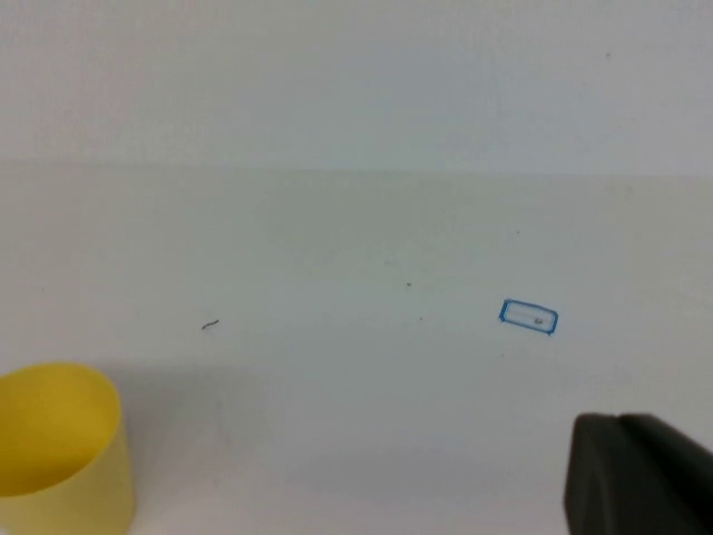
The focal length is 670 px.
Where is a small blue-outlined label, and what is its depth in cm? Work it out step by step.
Location: (528, 318)
Endpoints: (501, 307), (556, 324)
Span in pixels = √((556 - 501)² + (324 - 307)²) = 58 px
Actual span ≈ 4.0 cm
Depth = focal length × actual span / span in pixels = 670 × 4.0 / 58 = 46.2 cm
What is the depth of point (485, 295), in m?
0.503
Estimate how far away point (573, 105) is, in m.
0.576
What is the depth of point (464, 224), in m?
0.563
